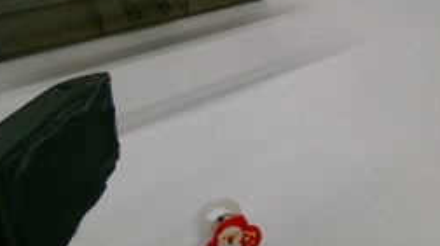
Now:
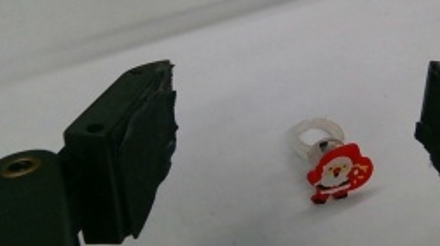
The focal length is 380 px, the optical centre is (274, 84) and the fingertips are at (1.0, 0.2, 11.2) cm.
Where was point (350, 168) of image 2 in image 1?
[241, 235]
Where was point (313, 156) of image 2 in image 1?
[213, 229]
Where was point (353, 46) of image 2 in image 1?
[252, 136]
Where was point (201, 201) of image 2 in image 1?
out of view
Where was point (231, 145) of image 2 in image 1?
[147, 229]
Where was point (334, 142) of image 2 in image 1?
[230, 215]
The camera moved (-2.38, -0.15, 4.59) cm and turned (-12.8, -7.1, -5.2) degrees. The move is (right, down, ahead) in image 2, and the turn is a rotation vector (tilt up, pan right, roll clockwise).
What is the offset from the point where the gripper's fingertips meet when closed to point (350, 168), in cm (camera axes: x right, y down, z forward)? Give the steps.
Same point in image 1: (241, 235)
Lens distortion: small
With the camera's turn undone = (241, 235) rotated by (12.8, 7.1, 5.2) degrees = (280, 142)
Shift in x = 280 - 350 = -70 px
Pixels from centre = 280 - 274 = 6 px
Depth = (focal length * move right - pixels from centre * move ahead) / shift = (380 * (-2.38) - 6 * 4.59) / (-70) = (-904.4 - 27.54) / (-70) = -931.94 / (-70) = 13.3 cm
Right of the camera = (x - centre x) * depth / focal length = (350 - 274) * 13.3 / 380 = 2.7 cm
Down from the camera = (y - centre y) * depth / focal length = (168 - 84) * 13.3 / 380 = 2.9 cm
Offset = (right, down, depth) - fingertips = (2.7, 2.9, 13.3) - (1.0, 0.2, 11.2) = (1.7, 2.7, 2.1) cm
Between the fingers? no
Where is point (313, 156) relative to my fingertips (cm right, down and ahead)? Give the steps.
Same point in image 1: (213, 229)
Lens distortion: small
With the camera's turn undone = (213, 229) rotated by (12.8, 7.1, 5.2) degrees = (254, 133)
Shift in x = 254 - 313 = -59 px
Pixels from centre = 254 - 274 = -20 px
Depth = (focal length * move right - pixels from centre * move ahead) / shift = (380 * (-2.38) - (-20) * 4.59) / (-59) = (-904.4 - (-91.8)) / (-59) = -812.6 / (-59) = 13.8 cm
Right of the camera = (x - centre x) * depth / focal length = (313 - 274) * 13.8 / 380 = 1.4 cm
Down from the camera = (y - centre y) * depth / focal length = (156 - 84) * 13.8 / 380 = 2.6 cm
Offset = (right, down, depth) - fingertips = (1.4, 2.6, 13.8) - (1.0, 0.2, 11.2) = (0.4, 2.4, 2.6) cm
Between the fingers? no
